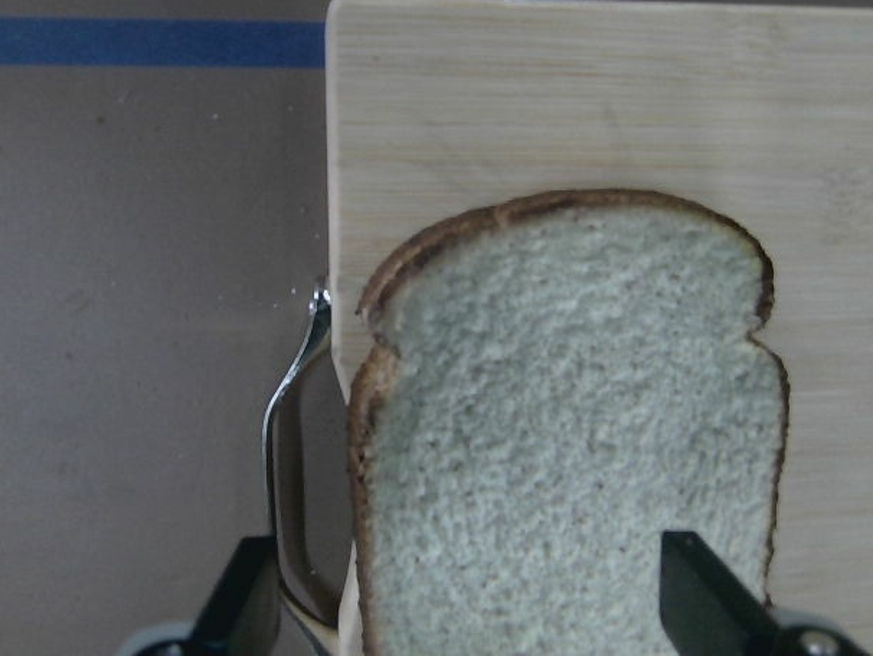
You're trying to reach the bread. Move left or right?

Right

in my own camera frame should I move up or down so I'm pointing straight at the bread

Up

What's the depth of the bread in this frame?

6.1 inches

